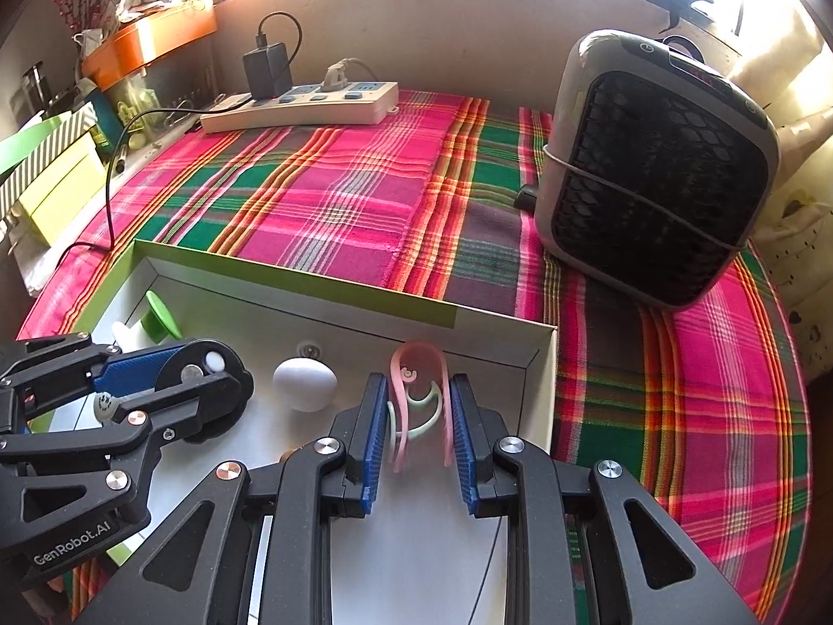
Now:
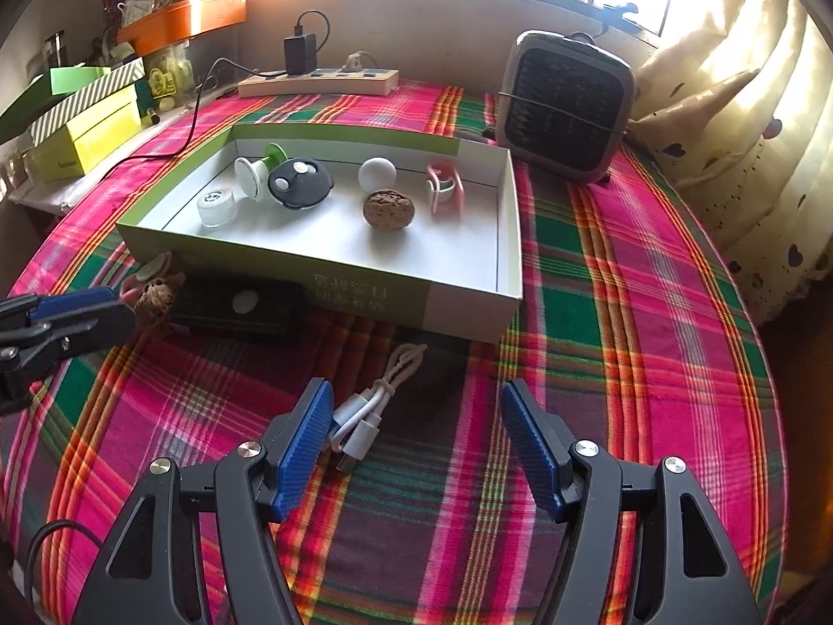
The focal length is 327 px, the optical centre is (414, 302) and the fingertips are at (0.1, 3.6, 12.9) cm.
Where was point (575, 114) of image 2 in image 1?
[676, 213]
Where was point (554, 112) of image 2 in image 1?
[638, 206]
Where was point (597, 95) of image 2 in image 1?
[718, 179]
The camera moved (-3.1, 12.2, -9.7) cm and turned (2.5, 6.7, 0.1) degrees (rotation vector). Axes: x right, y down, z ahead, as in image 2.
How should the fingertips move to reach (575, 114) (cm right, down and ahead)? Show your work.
In image 1: (676, 213)
Lens distortion: too large to triangulate
Depth by eye ≈ 21.5 cm
Right of the camera ≈ 13.5 cm
Down from the camera ≈ -15.7 cm
From the fingertips = (right, down, depth) - fingertips = (13.5, -15.7, 21.5) - (0.1, 3.6, 12.9) = (13.4, -19.3, 8.6) cm
Between the fingers? no
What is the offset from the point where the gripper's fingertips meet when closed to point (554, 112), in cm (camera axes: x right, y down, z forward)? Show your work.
In image 1: (638, 206)
Lens distortion: too large to triangulate
Depth by eye ≈ 22.4 cm
Right of the camera ≈ 11.8 cm
Down from the camera ≈ -16.0 cm
From the fingertips = (right, down, depth) - fingertips = (11.8, -16.0, 22.4) - (0.1, 3.6, 12.9) = (11.7, -19.6, 9.5) cm
Between the fingers? no
